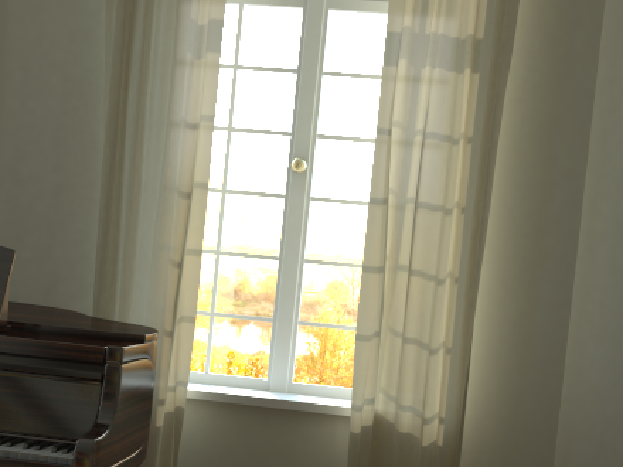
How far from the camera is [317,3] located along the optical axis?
19.3 ft

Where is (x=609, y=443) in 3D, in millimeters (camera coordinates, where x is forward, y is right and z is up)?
(5205, 1229, -870)

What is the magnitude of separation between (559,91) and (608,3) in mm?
409

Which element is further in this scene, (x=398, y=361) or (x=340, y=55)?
(x=340, y=55)

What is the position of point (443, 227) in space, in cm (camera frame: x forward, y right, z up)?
(528, 55, 2)

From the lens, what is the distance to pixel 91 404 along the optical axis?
3.63m

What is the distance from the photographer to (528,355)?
5438 mm

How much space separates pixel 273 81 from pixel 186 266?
3.44 ft

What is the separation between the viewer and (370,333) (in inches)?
210

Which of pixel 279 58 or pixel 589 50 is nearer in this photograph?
pixel 589 50

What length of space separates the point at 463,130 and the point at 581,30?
67cm

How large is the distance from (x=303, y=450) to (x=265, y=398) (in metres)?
0.29

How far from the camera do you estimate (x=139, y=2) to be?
5516mm

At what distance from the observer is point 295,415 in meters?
5.52

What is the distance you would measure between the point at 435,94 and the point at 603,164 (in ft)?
2.52

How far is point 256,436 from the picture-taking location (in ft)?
18.2

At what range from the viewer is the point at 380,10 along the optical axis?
19.2ft

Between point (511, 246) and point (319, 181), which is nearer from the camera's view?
point (511, 246)

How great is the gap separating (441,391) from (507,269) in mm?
617

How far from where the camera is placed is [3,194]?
569cm

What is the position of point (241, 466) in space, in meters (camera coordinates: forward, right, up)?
(5.54, -0.31, -1.04)
